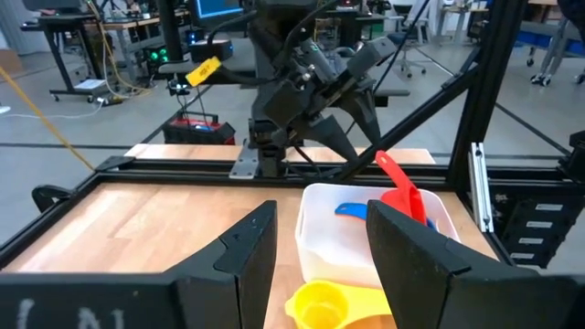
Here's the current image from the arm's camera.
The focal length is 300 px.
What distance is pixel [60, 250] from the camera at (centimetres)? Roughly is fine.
approximately 46 centimetres

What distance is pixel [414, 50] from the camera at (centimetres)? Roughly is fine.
approximately 535 centimetres

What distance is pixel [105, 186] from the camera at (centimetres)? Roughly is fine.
approximately 60 centimetres

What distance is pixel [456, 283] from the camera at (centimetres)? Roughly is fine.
approximately 6 centimetres

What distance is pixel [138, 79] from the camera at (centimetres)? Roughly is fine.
approximately 442 centimetres

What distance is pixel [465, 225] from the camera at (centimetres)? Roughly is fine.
approximately 49 centimetres

